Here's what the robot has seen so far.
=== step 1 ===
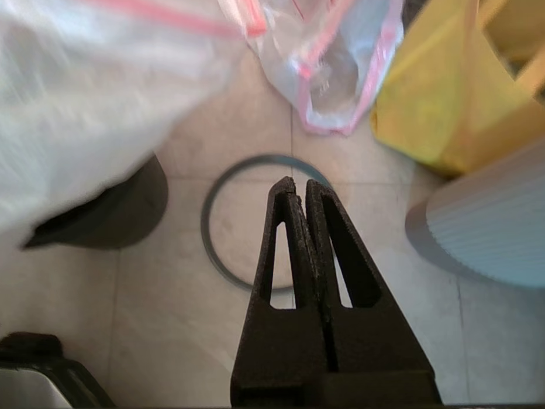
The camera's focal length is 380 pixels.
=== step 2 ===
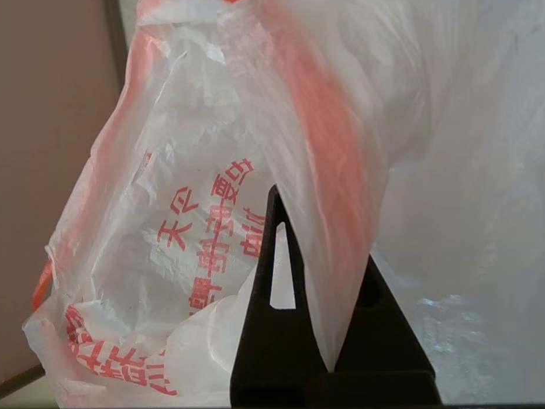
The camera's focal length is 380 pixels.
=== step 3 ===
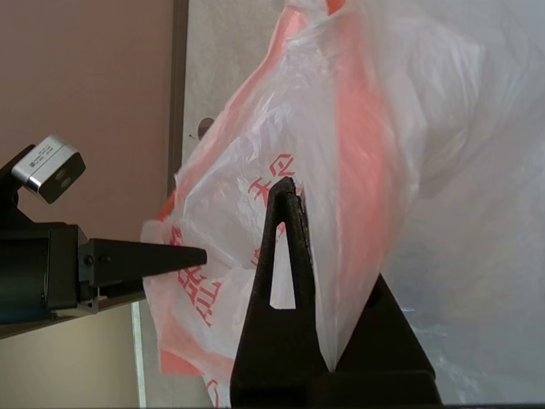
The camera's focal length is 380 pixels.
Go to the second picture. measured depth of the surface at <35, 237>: 67 cm
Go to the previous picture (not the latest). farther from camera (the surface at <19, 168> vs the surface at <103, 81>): the surface at <103, 81>
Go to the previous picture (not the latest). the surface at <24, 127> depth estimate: 66 cm
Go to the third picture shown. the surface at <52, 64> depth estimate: 65 cm
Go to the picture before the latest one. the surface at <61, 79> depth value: 71 cm
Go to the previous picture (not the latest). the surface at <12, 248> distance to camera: 64 cm
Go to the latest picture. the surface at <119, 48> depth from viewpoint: 73 cm
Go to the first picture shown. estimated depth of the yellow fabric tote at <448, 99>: 57 cm
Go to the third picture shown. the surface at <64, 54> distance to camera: 66 cm
